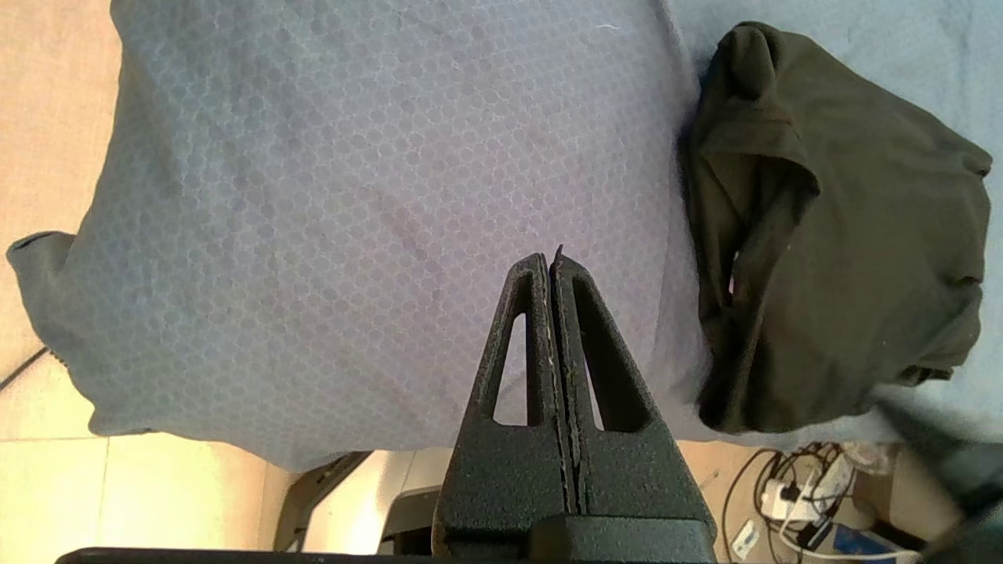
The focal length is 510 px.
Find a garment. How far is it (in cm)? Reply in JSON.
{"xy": [846, 236], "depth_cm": 34.6}
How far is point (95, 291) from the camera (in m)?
0.23
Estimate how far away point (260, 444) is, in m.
0.28
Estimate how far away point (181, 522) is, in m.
0.70
